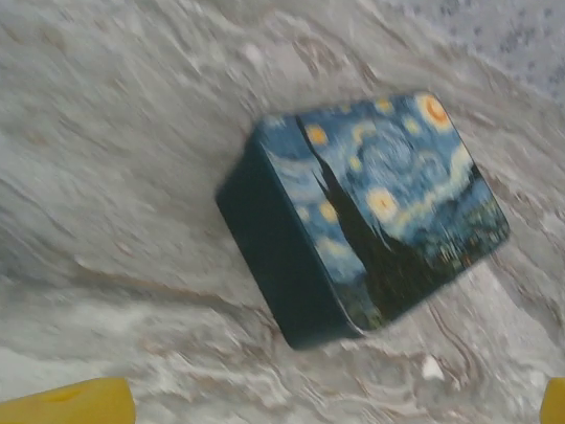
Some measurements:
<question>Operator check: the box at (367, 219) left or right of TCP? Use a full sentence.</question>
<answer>To center on the box at (367, 219), the arm must translate right.</answer>
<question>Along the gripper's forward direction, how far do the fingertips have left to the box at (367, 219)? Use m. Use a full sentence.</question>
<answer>The remaining forward travel before the fingers are even with the box at (367, 219) is 0.148 m.</answer>
